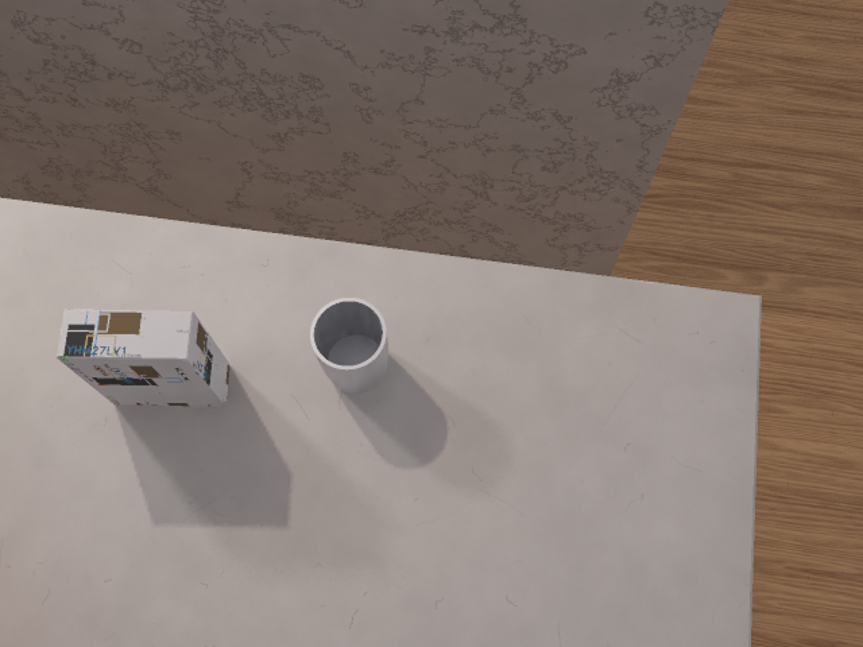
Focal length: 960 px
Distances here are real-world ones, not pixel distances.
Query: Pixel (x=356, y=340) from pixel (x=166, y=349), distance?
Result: 13 cm
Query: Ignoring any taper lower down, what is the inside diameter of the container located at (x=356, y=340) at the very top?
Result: 4 cm
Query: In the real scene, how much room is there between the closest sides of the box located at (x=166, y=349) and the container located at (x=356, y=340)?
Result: 6 cm
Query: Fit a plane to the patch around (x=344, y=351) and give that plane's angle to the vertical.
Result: 90°
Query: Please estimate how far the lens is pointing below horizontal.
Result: 70°
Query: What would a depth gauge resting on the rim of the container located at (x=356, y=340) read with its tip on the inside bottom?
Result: 5 cm
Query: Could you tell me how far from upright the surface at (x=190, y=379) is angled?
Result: 0°
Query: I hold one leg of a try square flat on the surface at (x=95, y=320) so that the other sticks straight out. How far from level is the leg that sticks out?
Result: 90°
